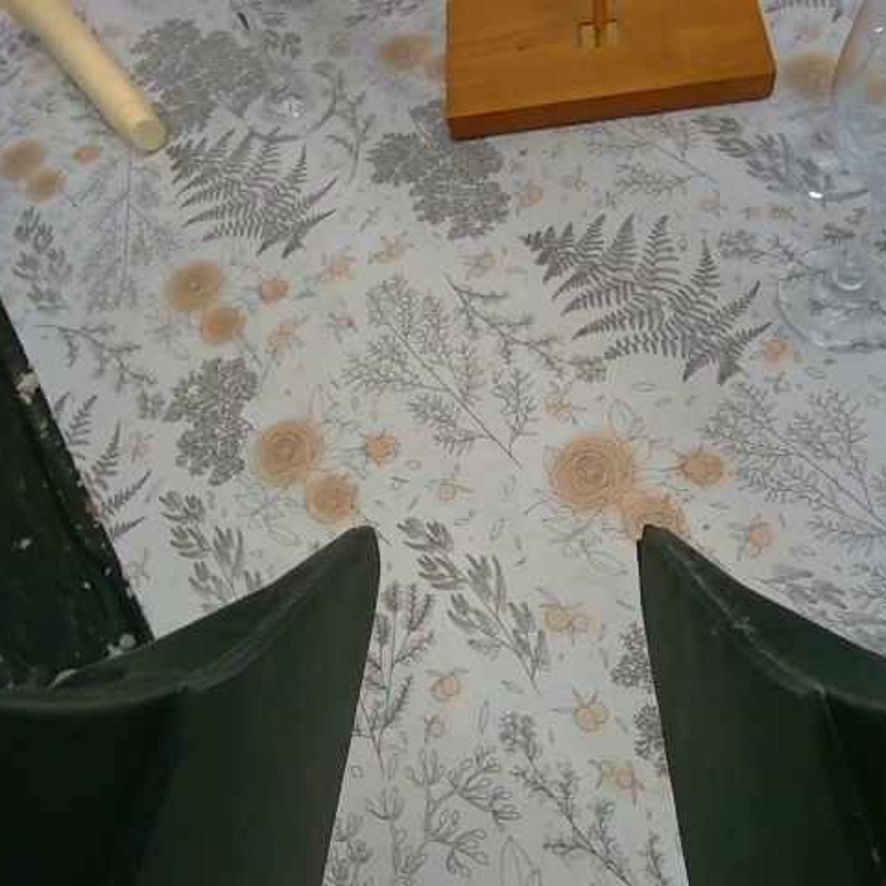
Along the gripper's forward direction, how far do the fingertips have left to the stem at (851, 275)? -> around 23.9cm
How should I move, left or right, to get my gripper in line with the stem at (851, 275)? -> right
